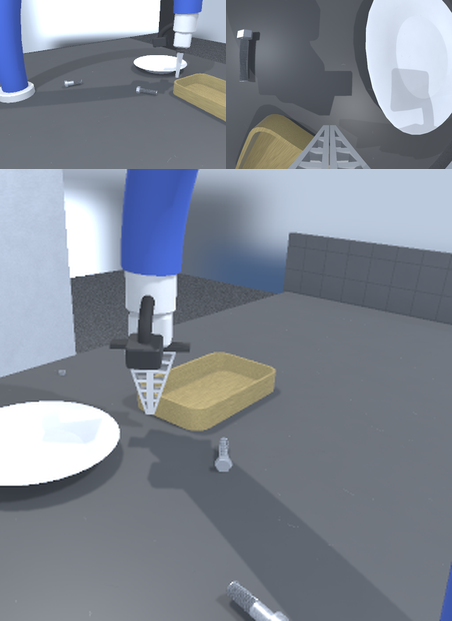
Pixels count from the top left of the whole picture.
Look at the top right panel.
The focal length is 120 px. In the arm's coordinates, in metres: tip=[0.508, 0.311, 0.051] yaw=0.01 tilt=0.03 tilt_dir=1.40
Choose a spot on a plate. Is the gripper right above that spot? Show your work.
Plate: pixel (415, 61)
Where the gripper would land: (329, 118)
Offset right in the picture ≈ 0.091 m
Offset up in the picture ≈ 0.058 m
Picture right, in the arm's axes = (cos(yaw), sin(yaw)) = (cos(0.01), sin(0.01)) = (1.000, 0.010)
Picture up, in the arm's axes = (-sin(yaw), cos(yaw)) = (-0.010, 1.000)
Move = offset right × picture right + offset up × picture up = 0.091 × (1.000, 0.010) + 0.058 × (-0.010, 1.000) = (0.090, 0.059) m
Goal = tip + move = (0.508, 0.311) + (0.090, 0.059) = (0.598, 0.370) m
Length of the move = √(0.090² + 0.059²) = 0.108 m
Lined up (within 0.02 m)? 0.108 ≥ 0.02, so no
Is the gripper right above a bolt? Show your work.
Bolt: pixel (243, 51)
Where the gripper would land: (329, 118)
Offset right in the picture ≈ -0.083 m
Offset up in the picture ≈ 0.067 m
Picture right, in the arm's axes = (cos(yaw), sin(yaw)) = (cos(0.01), sin(0.01)) = (1.000, 0.010)
Picture up, in the arm's axes = (-sin(yaw), cos(yaw)) = (-0.010, 1.000)
Move = offset right × picture right + offset up × picture up = -0.083 × (1.000, 0.010) + 0.067 × (-0.010, 1.000) = (-0.084, 0.066) m
Goal = tip + move = (0.508, 0.311) + (-0.084, 0.066) = (0.424, 0.377) m
Length of the move = √((-0.084)² + 0.066²) = 0.107 m
Lined up (within 0.02 m)? 0.107 ≥ 0.02, so no
